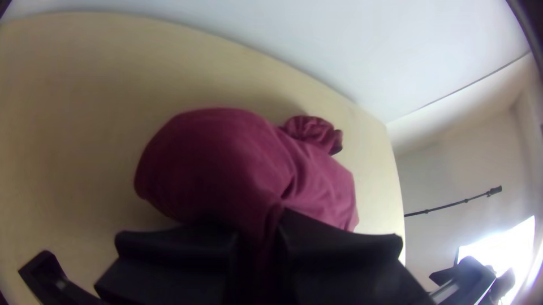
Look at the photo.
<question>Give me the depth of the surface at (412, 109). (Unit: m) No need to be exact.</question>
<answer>approximately 0.74 m</answer>
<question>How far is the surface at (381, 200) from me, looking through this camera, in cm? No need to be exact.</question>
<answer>approximately 44 cm</answer>
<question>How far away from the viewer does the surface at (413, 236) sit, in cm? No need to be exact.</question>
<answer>approximately 123 cm</answer>
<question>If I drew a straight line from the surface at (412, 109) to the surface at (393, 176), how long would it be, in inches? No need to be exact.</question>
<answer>approximately 19 in</answer>
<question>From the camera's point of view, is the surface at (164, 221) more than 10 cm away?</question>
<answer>yes</answer>
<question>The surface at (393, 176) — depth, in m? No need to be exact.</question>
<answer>approximately 0.55 m</answer>
